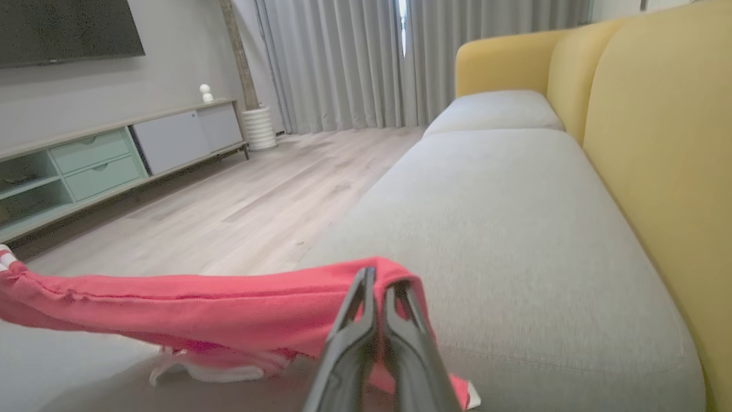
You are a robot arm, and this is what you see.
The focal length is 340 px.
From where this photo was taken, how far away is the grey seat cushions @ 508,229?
Somewhere near 0.53m.

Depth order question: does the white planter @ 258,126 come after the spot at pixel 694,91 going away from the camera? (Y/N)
Y.

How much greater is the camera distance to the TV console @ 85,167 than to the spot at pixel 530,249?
About 1.39m.

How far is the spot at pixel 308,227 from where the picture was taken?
The camera is 1.54m from the spot at pixel 308,227.

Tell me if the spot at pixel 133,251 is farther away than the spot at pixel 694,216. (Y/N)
Y.

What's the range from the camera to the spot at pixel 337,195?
Estimated at 1.88m.

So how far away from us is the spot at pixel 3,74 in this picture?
Its depth is about 1.78m.

